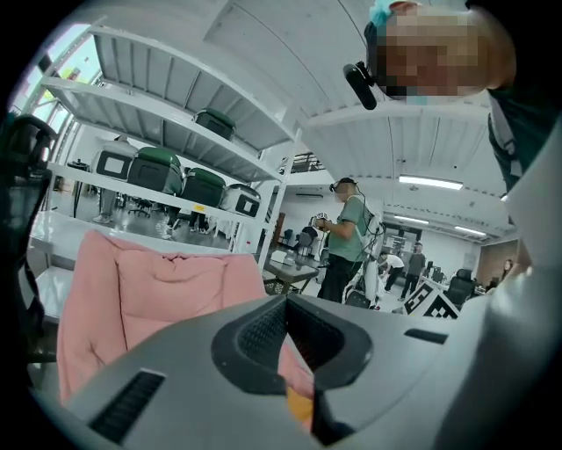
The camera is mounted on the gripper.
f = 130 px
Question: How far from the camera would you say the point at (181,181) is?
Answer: 27.6 in

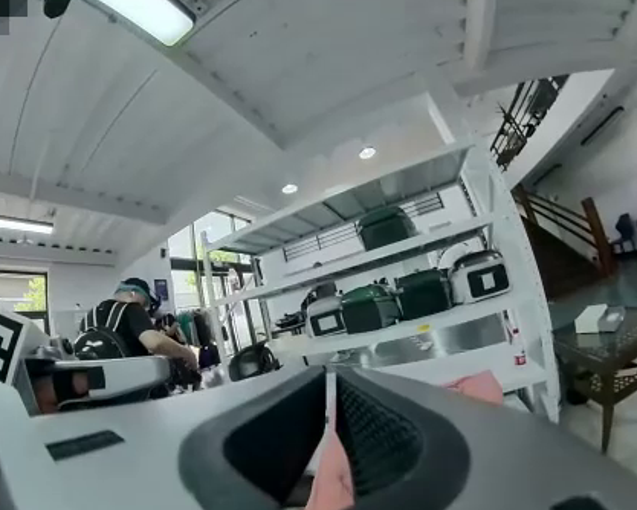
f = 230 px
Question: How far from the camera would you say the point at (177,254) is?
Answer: 197.2 in

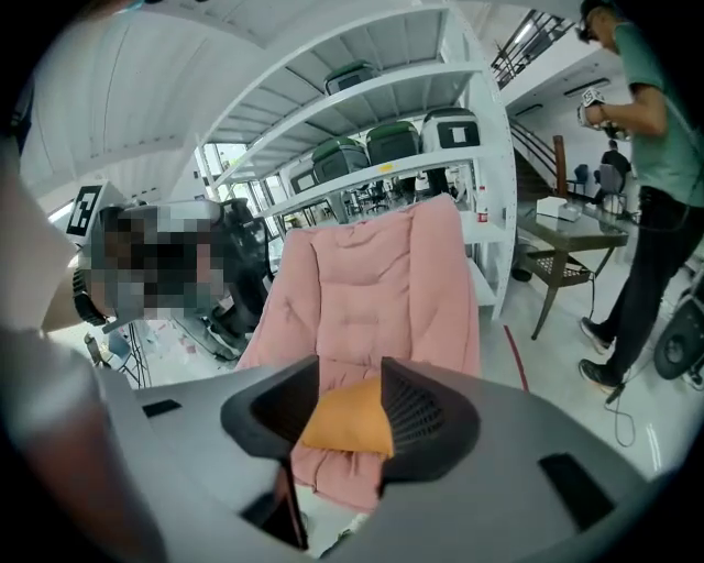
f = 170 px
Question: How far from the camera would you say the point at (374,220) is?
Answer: 21.0 in

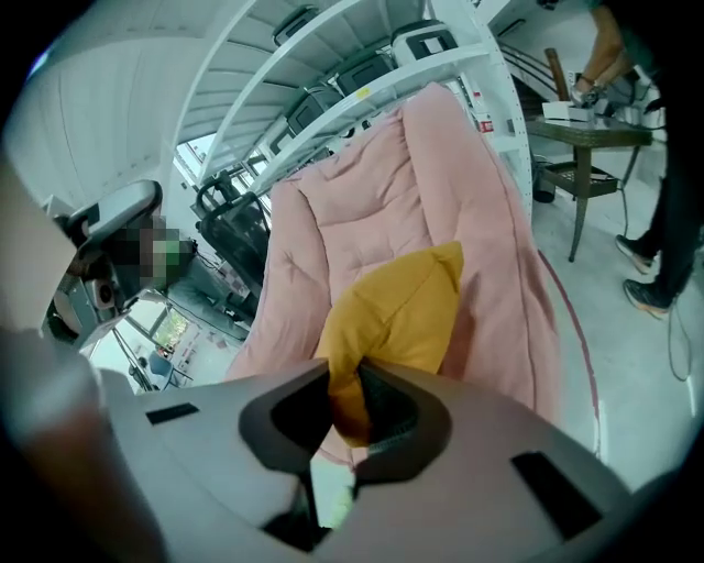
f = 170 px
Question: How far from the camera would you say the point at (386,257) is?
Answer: 18.5 in

